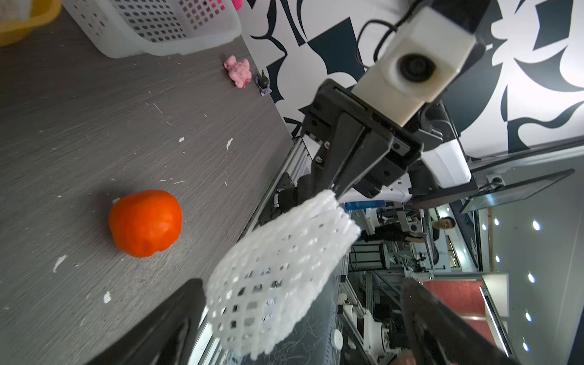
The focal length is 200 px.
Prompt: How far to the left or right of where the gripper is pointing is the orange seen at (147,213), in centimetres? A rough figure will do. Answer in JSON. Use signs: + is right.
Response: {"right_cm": -17}

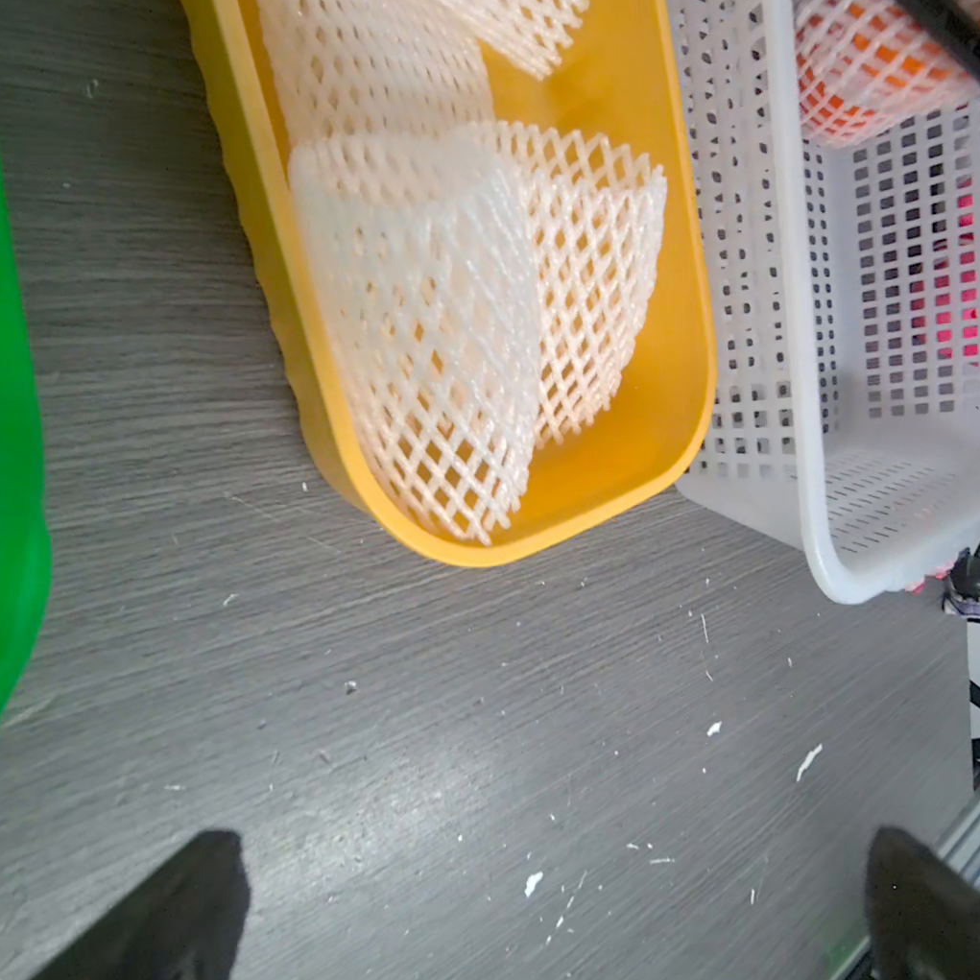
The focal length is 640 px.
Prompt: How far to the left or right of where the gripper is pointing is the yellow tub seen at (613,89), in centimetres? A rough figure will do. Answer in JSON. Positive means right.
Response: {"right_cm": 3}

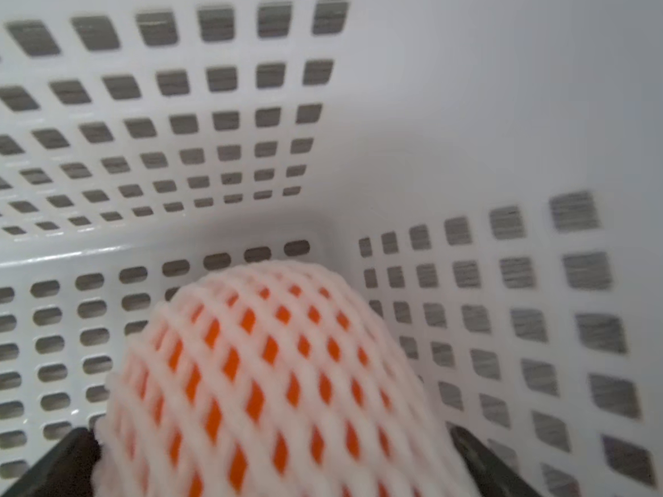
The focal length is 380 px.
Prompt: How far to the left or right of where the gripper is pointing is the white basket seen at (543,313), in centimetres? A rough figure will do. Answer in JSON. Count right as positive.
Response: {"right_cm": 5}

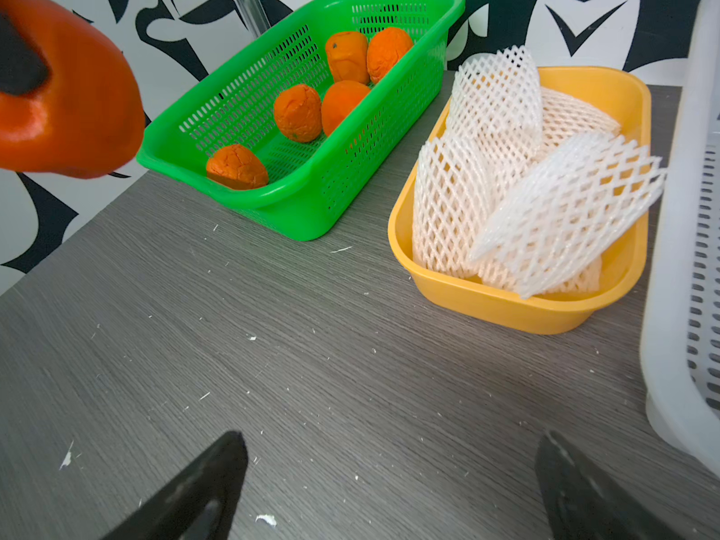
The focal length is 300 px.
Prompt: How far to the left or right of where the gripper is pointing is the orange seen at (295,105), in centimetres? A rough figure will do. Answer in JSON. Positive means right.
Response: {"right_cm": -13}

